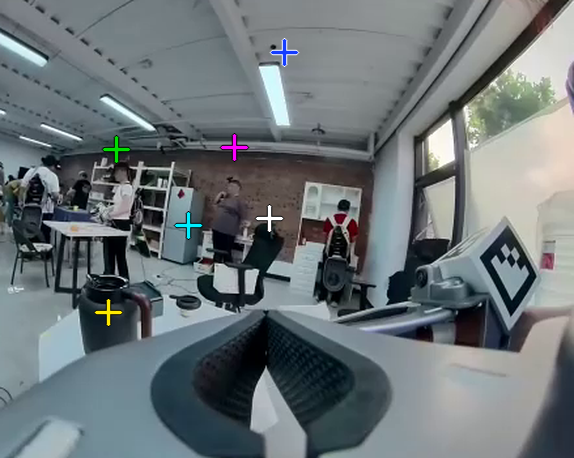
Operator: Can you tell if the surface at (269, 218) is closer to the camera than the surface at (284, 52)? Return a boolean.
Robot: false
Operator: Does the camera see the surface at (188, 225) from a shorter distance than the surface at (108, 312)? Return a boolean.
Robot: false
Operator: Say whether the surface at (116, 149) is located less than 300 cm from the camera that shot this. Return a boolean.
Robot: false
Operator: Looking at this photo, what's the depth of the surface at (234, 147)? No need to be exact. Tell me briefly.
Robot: About 359 cm.
